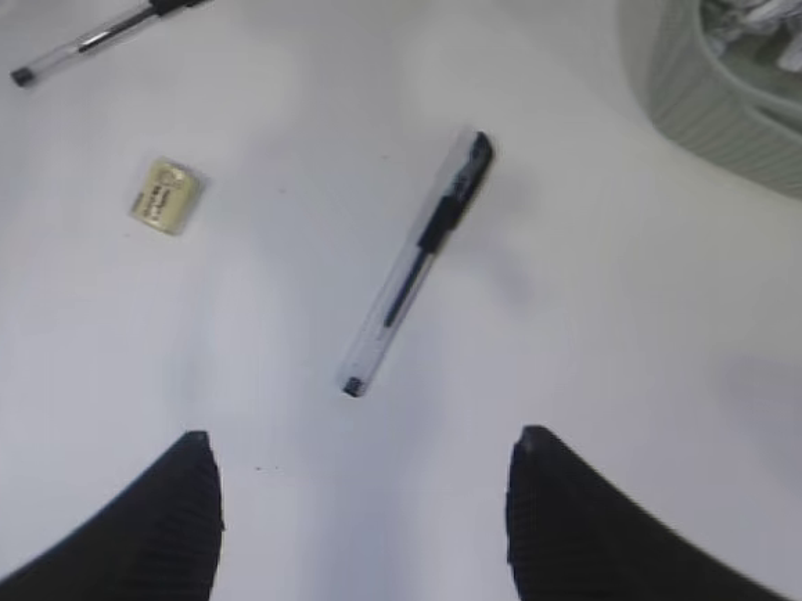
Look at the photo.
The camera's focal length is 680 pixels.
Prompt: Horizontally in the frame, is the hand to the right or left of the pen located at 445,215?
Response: Left

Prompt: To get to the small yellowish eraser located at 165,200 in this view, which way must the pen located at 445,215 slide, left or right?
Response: Left

